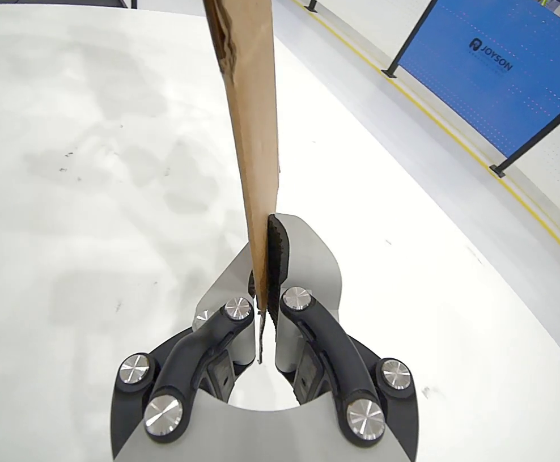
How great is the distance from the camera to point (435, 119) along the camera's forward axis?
2.31 m

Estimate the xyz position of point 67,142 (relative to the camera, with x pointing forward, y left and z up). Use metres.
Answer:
(0.261, 0.210, 0.086)

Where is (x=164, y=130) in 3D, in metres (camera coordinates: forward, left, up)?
(0.313, 0.136, 0.114)

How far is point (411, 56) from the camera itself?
2.35m

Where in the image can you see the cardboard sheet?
(247, 80)

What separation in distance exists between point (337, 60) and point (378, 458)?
2757mm

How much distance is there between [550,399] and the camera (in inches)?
10.90

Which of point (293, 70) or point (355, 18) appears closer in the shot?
point (293, 70)

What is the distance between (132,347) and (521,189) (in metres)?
2.79

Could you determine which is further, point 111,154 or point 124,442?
point 111,154

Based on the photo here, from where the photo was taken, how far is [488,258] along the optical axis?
4.863 ft

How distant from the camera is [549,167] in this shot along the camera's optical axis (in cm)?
192.5

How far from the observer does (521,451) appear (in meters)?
0.23

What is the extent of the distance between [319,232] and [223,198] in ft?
0.35

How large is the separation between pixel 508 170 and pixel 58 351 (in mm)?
2809

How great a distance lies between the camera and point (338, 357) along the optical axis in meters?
0.07

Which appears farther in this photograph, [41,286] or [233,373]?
[41,286]

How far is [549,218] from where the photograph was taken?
2.02 meters
